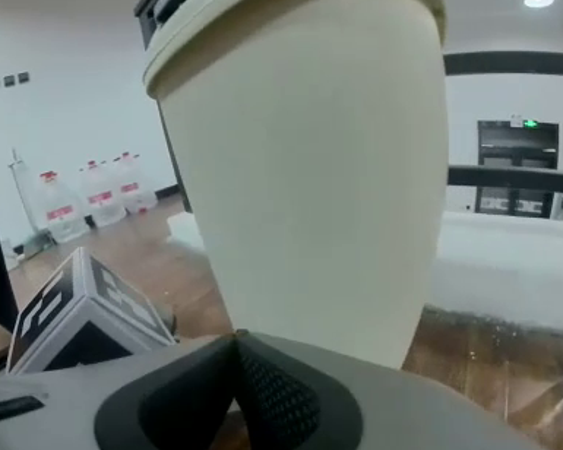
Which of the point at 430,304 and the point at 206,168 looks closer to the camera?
the point at 206,168

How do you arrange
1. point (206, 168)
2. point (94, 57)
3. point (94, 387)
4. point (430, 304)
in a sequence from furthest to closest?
point (94, 57)
point (430, 304)
point (206, 168)
point (94, 387)

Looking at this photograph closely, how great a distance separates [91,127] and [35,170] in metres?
0.569

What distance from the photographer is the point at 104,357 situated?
62mm

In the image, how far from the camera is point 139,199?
163.8cm

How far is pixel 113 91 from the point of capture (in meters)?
1.394

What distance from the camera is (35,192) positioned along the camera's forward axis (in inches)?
40.64

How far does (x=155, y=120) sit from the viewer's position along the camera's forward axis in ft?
5.694

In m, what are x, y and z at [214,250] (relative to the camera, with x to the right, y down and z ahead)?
(-0.067, 0.026, 0.215)

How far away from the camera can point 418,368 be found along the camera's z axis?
0.331 meters

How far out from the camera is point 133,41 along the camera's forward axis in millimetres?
1429

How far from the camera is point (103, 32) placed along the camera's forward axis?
1.186 meters

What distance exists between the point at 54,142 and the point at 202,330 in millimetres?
1909

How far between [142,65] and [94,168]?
3.681 feet

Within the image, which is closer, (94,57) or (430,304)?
(430,304)

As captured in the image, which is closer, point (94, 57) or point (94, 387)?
point (94, 387)

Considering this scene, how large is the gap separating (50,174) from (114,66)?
3.684ft

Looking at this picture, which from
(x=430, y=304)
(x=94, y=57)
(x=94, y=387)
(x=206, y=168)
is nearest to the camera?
(x=94, y=387)

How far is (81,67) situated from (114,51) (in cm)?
35.6

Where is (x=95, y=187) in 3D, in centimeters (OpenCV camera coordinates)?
(-145.6, -30.0, 136.5)

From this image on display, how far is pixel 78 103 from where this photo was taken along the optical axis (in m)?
1.190

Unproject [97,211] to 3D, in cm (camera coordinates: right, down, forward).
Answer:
(-144.4, -10.8, 138.0)

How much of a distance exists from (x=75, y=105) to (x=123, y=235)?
1266 mm
